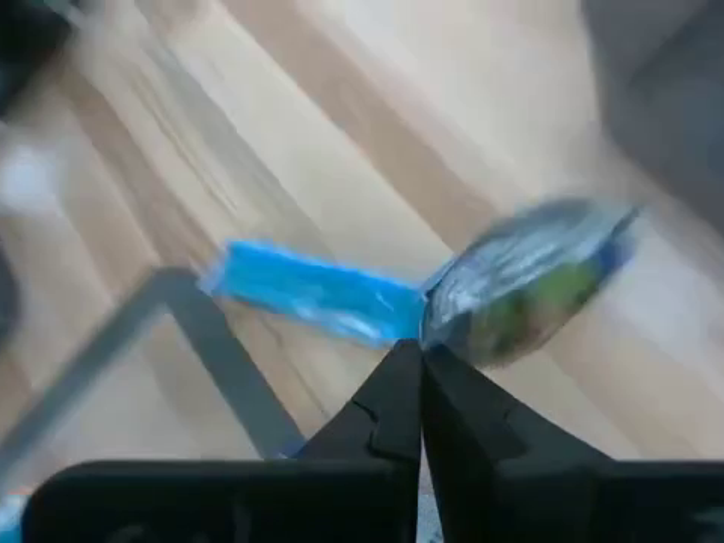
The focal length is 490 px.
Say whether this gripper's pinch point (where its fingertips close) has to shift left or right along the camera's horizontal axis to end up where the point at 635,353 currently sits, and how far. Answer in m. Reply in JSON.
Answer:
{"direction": "right", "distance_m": 0.100}

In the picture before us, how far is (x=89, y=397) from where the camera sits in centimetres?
31.2

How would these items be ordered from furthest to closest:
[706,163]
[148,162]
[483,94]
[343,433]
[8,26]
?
[8,26]
[148,162]
[483,94]
[706,163]
[343,433]

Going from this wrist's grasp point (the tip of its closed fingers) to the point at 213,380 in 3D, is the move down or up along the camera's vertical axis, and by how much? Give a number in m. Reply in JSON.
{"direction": "down", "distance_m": 0.042}

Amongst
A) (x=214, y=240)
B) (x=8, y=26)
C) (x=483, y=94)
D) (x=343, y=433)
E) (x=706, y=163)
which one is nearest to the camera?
(x=343, y=433)

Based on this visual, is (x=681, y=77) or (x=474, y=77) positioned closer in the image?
(x=681, y=77)

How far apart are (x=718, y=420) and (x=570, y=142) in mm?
129

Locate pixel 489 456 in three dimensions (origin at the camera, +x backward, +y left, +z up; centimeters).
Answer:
(-5.9, -1.6, -2.3)

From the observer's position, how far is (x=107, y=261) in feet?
1.067

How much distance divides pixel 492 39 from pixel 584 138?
71mm

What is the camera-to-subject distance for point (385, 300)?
0.744 feet

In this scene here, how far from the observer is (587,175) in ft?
0.710

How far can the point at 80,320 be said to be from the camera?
1.070 feet

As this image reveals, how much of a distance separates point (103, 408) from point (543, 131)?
0.299 m

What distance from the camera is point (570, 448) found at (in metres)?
0.060

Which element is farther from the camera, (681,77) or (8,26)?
(8,26)

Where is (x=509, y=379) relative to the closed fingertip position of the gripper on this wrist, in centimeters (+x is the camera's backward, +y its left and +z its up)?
(-10.7, -5.3, -2.8)

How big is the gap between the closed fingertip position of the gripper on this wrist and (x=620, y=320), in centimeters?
13.3

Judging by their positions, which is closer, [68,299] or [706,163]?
[706,163]

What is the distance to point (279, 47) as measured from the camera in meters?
0.299

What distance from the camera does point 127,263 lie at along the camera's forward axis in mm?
318

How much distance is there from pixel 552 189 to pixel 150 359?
245 mm

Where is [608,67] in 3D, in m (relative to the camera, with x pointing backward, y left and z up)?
(-0.221, -0.113, 0.094)

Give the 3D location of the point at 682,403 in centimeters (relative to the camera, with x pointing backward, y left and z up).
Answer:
(-18.8, -12.6, -5.2)

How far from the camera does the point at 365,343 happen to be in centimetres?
24.4

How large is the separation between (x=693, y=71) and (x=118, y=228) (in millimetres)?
332

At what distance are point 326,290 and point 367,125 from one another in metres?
0.094
